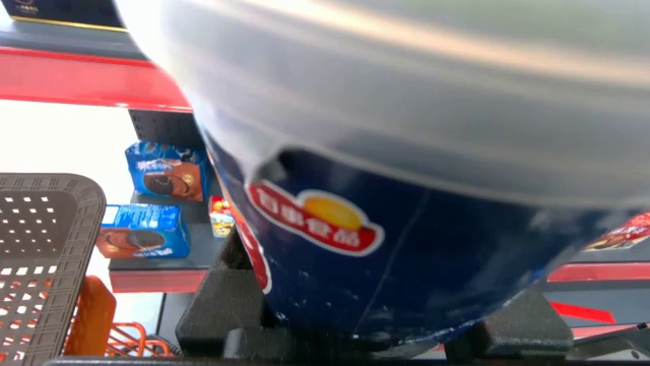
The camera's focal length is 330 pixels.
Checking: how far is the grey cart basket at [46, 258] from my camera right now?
273 mm
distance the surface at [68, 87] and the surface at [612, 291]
1521 mm
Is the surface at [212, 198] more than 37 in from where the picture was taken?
no
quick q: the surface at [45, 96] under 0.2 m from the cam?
no
